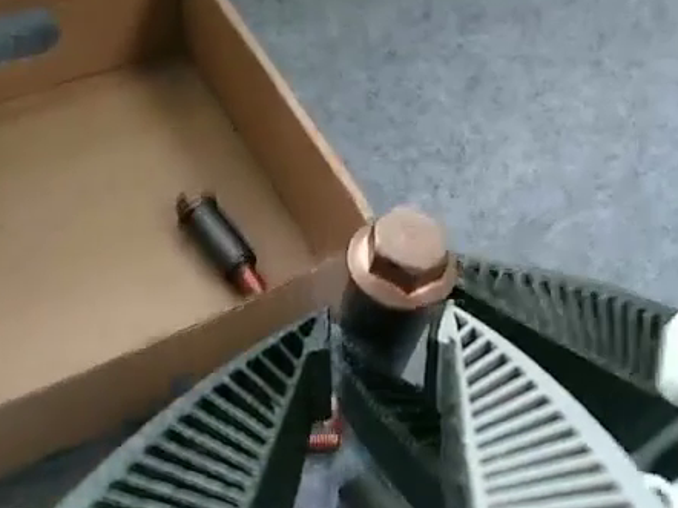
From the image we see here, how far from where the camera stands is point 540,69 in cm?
42.1

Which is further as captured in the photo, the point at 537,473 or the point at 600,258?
the point at 600,258

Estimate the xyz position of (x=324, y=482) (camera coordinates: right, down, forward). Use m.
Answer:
(-0.006, 0.090, 0.278)

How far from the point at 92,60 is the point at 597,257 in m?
0.285

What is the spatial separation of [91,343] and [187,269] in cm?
5.2

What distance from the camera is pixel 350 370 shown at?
142 mm

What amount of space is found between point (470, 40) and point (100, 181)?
0.239 meters

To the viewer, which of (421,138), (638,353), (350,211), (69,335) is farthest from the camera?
(421,138)

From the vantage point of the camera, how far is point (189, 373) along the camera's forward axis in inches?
10.28

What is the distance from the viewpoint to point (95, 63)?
376 mm

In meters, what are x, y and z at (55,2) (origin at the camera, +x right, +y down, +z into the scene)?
(-0.137, -0.122, 0.339)

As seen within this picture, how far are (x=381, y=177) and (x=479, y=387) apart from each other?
275 millimetres

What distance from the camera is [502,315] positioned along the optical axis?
0.476ft

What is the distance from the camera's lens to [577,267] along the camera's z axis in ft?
1.134

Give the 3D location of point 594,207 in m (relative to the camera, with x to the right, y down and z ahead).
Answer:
(0.137, -0.025, 0.366)

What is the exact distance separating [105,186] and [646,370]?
280 mm

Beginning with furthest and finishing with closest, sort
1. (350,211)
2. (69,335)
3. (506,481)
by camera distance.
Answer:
(69,335) > (350,211) > (506,481)

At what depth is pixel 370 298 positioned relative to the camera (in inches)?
4.99

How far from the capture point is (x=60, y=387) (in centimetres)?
22.5

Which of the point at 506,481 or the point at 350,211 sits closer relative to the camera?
the point at 506,481

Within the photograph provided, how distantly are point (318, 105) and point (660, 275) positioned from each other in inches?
8.00

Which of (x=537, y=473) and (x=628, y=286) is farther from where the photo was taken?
(x=628, y=286)

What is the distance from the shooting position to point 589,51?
17.09 inches
